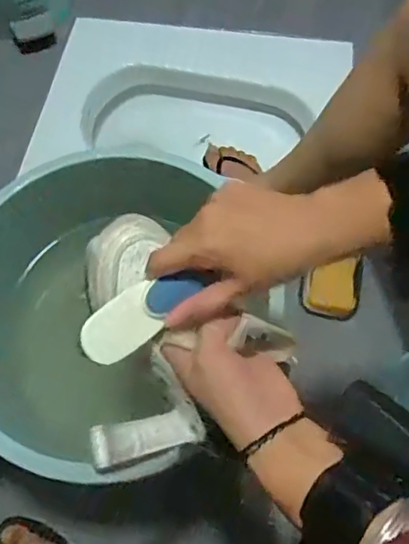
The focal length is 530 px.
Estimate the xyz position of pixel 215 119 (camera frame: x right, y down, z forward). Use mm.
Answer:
(23, -319, 1088)

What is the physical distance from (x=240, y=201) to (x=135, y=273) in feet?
0.335

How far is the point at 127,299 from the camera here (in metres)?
0.378

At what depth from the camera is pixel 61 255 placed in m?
0.667

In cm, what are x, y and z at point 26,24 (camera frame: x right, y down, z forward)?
(-34.9, -48.6, 98.8)

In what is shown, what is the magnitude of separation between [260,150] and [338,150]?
456 millimetres

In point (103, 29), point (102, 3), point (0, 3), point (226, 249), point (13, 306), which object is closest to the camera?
point (226, 249)

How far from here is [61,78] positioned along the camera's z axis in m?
1.102

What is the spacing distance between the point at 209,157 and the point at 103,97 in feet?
0.863

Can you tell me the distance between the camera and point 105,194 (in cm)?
66.3

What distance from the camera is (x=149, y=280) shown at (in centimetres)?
38.3

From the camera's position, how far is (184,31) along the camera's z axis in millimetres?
1048

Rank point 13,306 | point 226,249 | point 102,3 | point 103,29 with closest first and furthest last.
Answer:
point 226,249
point 13,306
point 103,29
point 102,3

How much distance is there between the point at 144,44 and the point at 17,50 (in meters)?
0.253

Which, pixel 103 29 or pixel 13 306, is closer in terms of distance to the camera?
pixel 13 306

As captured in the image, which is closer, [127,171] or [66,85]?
[127,171]

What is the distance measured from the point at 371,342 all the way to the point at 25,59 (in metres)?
0.824

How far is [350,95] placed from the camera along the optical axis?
629mm

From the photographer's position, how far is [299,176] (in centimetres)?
71.9

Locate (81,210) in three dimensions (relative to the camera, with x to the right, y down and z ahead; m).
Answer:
(-0.156, -0.078, 0.664)

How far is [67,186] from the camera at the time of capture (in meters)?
0.649

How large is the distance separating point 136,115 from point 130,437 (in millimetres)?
834

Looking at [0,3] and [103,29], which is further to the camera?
[103,29]
